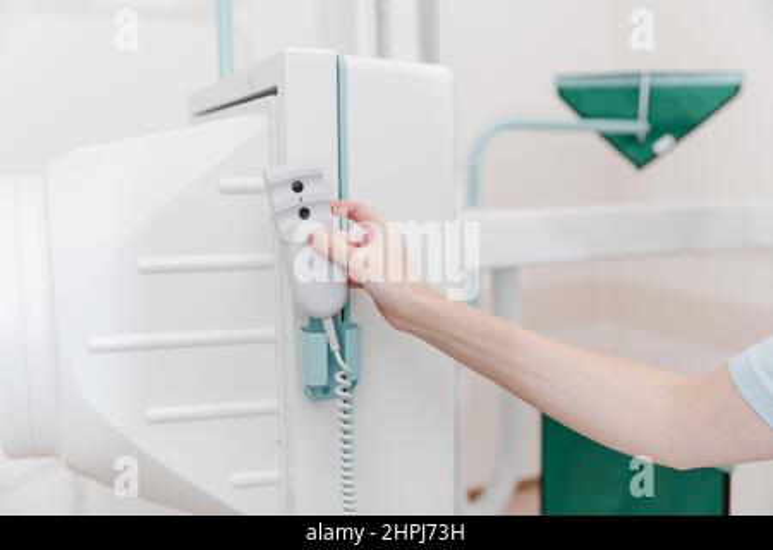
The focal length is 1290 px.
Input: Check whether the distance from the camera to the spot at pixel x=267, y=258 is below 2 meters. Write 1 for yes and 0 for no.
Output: 1
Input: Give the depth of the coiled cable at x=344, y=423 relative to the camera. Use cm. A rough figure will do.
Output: approximately 134 centimeters
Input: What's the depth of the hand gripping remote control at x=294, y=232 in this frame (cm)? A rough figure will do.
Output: approximately 127 centimeters
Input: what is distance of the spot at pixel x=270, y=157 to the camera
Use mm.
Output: approximately 1313 millimeters
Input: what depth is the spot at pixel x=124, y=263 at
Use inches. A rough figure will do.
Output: approximately 51 inches
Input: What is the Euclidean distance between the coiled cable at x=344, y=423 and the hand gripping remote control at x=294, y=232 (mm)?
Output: approximately 214 millimeters
